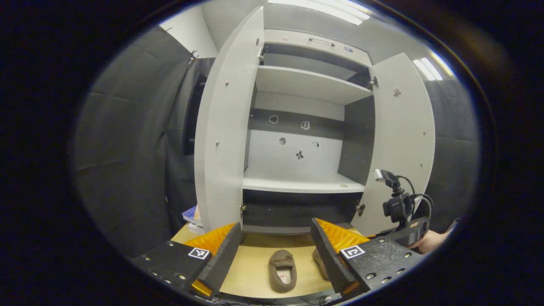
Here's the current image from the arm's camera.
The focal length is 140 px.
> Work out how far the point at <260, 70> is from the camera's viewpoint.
about 43.5 centimetres
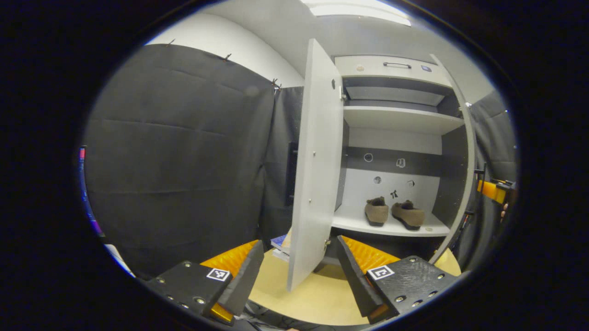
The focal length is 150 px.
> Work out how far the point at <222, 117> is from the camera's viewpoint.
about 89.8 centimetres
